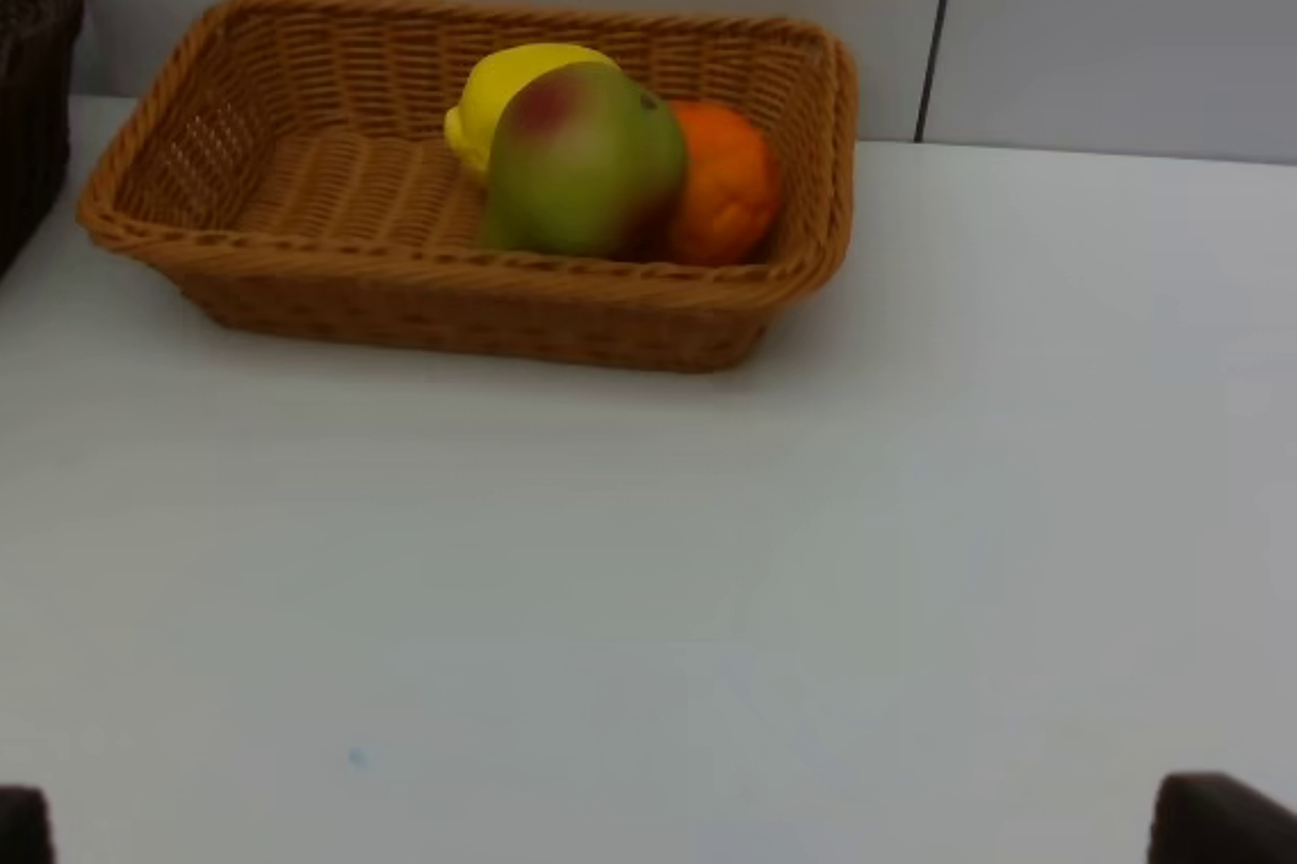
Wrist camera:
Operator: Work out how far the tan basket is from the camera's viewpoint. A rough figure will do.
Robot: roughly 55cm
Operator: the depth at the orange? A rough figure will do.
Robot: roughly 56cm
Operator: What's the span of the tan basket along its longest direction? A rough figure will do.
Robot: roughly 30cm
